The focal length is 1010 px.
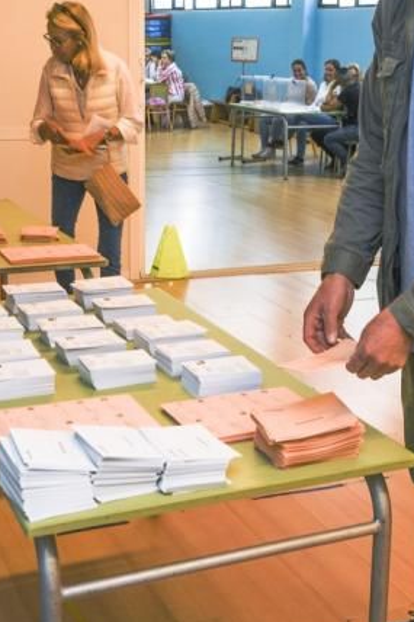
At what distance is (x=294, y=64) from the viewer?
41.0ft

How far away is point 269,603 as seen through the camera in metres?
2.60

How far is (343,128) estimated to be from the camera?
433 inches

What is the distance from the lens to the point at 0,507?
3.15 metres

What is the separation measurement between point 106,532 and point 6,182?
3.16m

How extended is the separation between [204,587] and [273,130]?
9.91 meters

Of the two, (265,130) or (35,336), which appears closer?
(35,336)

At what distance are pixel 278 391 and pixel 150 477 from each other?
516 mm

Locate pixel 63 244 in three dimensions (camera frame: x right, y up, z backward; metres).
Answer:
(-0.52, 0.24, -3.68)

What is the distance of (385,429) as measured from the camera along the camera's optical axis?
3821 mm

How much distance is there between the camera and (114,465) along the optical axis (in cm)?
162

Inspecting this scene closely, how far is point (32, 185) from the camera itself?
576 cm

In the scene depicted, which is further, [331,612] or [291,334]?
[291,334]

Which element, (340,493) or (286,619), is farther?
(340,493)

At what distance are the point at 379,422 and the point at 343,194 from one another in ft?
6.34

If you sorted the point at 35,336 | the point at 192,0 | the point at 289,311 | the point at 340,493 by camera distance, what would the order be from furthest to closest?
the point at 192,0 > the point at 289,311 > the point at 340,493 > the point at 35,336

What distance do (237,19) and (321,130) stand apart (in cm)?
718

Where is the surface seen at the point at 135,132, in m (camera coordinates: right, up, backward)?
(-0.33, 0.81, -4.62)

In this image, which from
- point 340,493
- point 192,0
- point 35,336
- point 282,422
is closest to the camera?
point 282,422

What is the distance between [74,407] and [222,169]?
31.7ft

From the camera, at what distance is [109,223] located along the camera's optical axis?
4.75m

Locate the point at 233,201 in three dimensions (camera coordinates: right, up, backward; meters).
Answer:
(0.24, 1.00, -9.22)

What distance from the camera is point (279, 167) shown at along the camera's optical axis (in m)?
11.7
